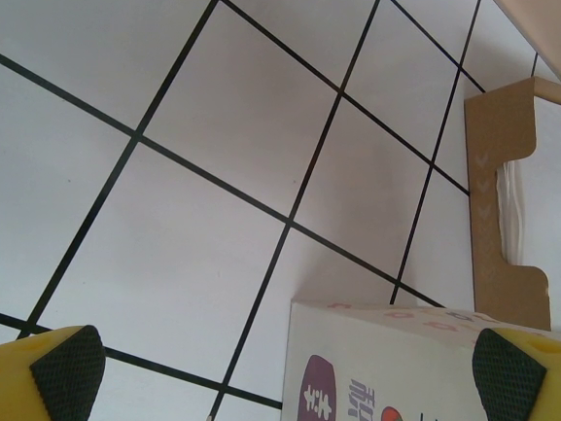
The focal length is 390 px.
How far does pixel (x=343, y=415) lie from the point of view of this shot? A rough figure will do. Approx. 0.17 meters
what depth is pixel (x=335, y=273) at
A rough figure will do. Approx. 0.25 meters
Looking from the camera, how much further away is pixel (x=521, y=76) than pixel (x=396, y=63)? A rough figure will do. Approx. 0.09 meters
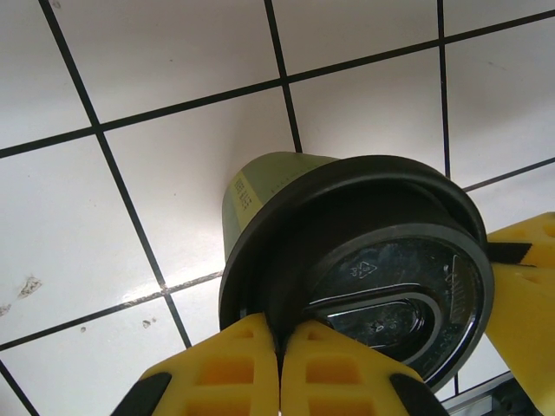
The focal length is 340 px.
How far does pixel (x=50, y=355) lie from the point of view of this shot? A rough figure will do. Approx. 0.20 meters
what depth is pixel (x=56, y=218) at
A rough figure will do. Approx. 0.18 meters
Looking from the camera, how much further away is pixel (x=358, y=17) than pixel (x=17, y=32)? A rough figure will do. Approx. 0.04 meters
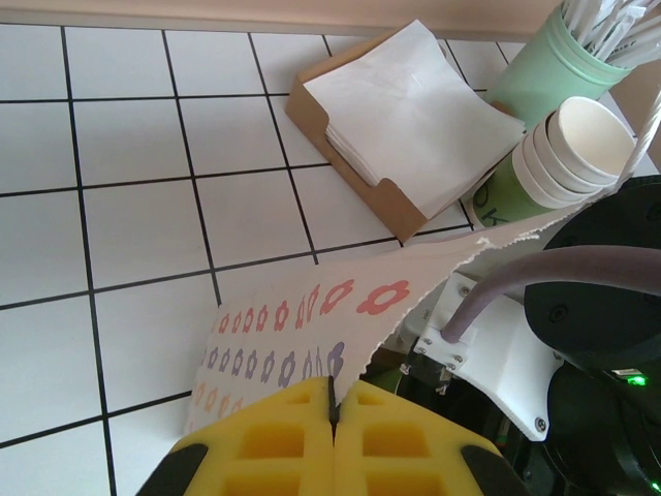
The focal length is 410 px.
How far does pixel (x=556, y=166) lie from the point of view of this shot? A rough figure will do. Approx. 0.36 meters
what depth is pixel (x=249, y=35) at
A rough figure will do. Approx. 0.50 meters
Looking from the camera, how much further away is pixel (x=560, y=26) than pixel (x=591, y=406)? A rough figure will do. Approx. 0.25 meters
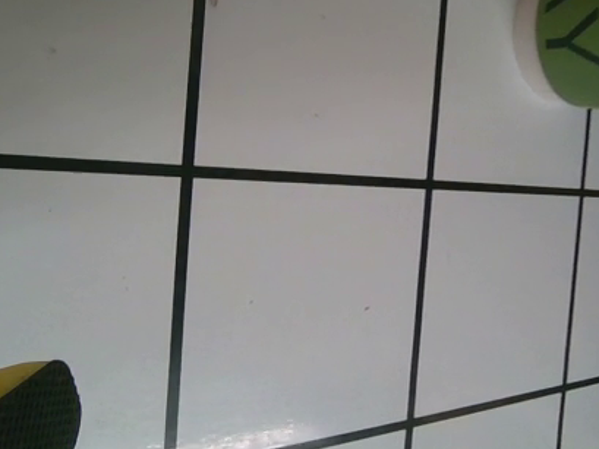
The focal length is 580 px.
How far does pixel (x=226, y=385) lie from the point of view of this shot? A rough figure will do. Approx. 0.20 meters
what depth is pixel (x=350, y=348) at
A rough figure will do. Approx. 0.23 meters
